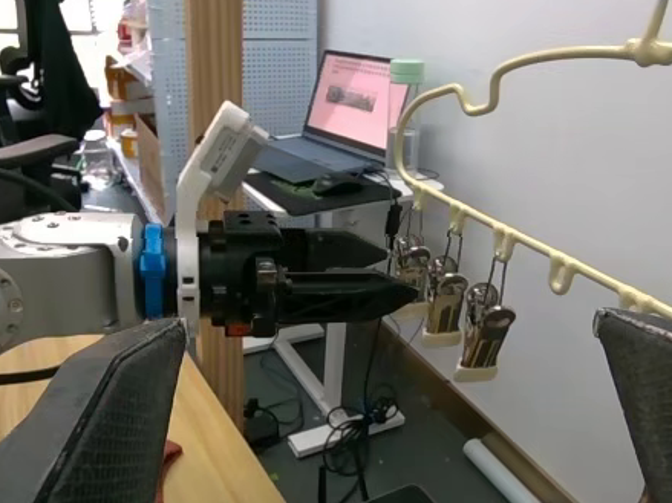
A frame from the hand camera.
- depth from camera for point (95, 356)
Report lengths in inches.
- About 3.1 in.
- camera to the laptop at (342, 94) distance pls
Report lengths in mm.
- About 1458 mm.
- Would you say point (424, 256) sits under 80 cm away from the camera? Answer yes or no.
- Yes.
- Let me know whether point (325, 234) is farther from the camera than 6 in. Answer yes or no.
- Yes.
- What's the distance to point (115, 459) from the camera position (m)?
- About 0.072 m.
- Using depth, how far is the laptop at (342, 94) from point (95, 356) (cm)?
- About 143.3 cm.
